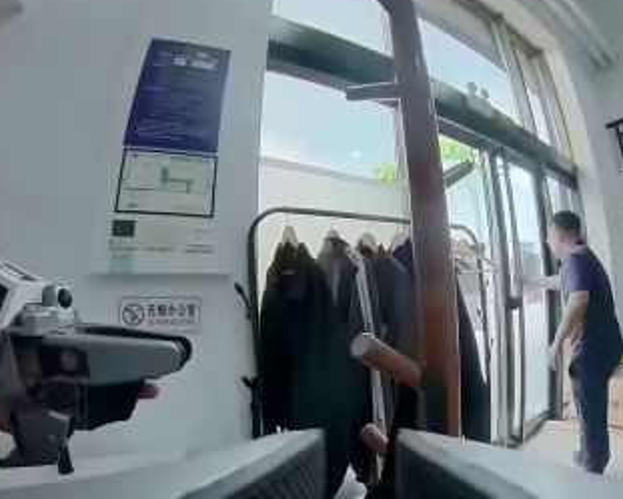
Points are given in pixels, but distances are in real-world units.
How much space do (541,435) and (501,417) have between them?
565 millimetres

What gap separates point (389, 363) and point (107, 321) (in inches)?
36.43

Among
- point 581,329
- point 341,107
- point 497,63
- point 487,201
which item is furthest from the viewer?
point 497,63

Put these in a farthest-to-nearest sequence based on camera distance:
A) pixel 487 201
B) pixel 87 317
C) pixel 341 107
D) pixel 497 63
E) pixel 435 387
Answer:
pixel 497 63
pixel 487 201
pixel 341 107
pixel 87 317
pixel 435 387

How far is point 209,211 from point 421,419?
88.8cm

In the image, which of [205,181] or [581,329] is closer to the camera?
[205,181]

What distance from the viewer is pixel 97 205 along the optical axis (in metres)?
0.84

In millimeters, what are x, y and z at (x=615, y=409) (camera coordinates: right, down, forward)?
(2327, 1198, 1418)

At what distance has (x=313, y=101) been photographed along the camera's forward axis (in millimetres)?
1621

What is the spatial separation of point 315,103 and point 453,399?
170.2 cm

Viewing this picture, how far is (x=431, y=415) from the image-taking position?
197 millimetres

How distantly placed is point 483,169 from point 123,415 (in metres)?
2.44

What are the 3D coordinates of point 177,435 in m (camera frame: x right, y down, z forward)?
(-0.430, 0.552, 0.804)

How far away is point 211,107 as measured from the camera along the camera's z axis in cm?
101.1

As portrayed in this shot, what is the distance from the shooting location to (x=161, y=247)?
0.88 m

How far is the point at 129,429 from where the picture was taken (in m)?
0.77

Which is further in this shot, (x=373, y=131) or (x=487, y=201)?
(x=487, y=201)

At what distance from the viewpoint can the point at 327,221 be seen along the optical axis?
1.10m

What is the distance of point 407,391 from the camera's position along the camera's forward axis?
0.20 m

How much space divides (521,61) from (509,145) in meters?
1.93

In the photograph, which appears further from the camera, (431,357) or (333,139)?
(333,139)

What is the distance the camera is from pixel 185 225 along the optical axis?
91.5cm

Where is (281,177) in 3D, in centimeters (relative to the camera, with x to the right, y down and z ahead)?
(-14.5, -34.2, 144.7)
